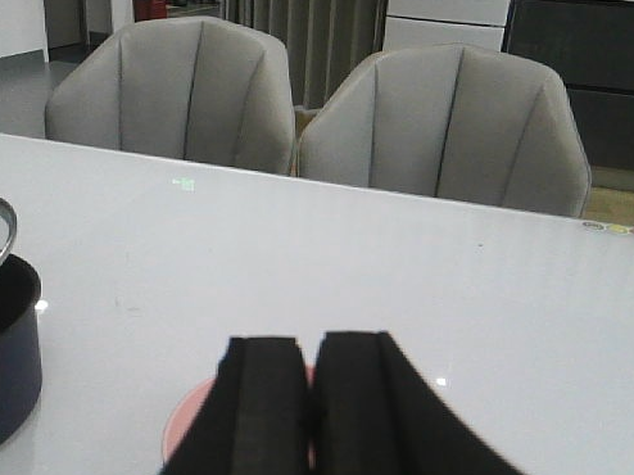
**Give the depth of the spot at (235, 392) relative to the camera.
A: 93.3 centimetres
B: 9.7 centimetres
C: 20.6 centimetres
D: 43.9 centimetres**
B

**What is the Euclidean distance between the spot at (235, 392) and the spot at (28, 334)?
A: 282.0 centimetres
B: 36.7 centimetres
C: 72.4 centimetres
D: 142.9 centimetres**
B

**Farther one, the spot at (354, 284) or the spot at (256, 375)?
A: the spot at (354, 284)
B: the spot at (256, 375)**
A

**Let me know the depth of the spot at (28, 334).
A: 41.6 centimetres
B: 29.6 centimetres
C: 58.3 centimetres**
A

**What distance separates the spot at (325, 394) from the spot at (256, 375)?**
1.1 centimetres.

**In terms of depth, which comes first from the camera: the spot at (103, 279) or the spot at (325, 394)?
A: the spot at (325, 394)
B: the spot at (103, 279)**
A

